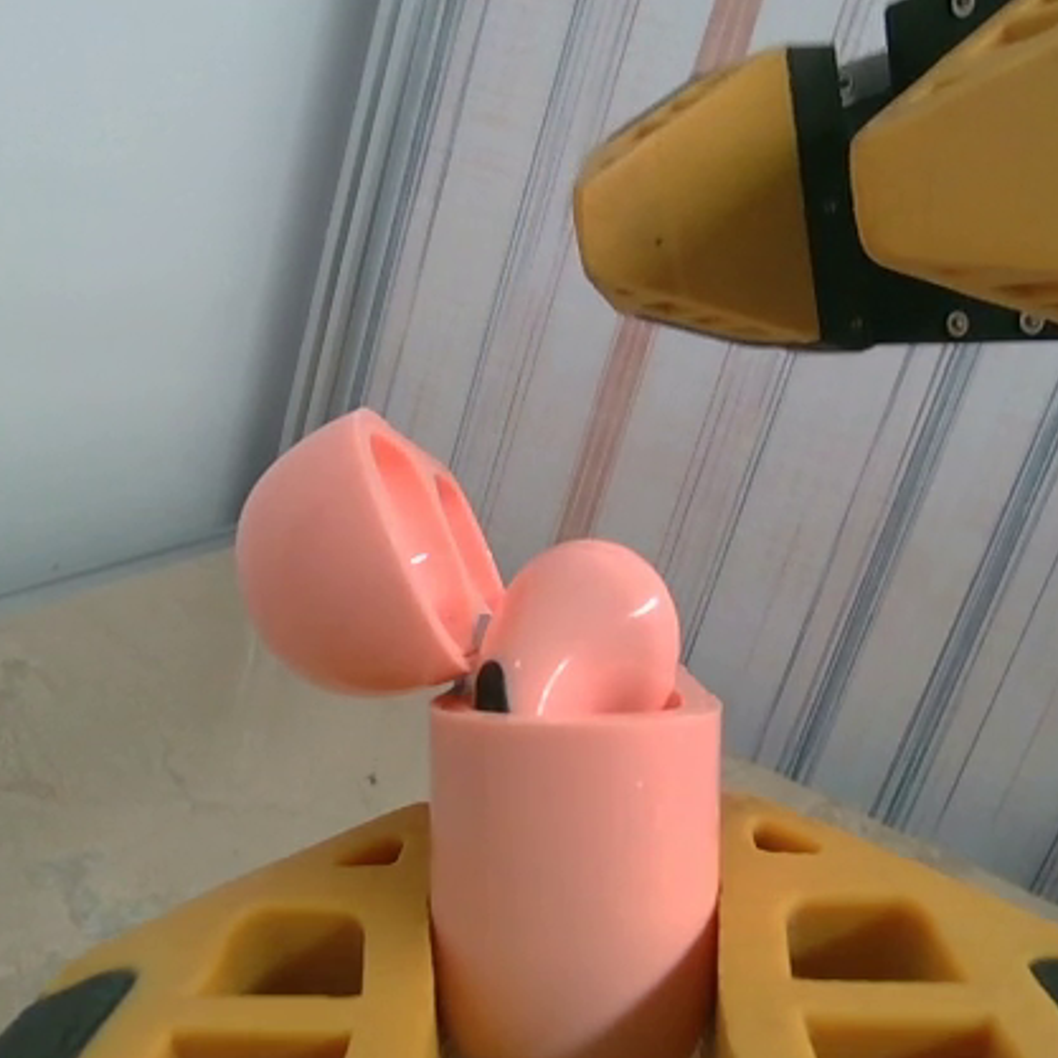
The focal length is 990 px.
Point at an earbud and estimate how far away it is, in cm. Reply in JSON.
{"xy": [582, 638], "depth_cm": 7.0}
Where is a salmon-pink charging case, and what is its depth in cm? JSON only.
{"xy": [577, 797], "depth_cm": 6.2}
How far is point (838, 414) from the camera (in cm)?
70.8
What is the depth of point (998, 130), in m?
0.12
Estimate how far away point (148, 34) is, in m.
0.65
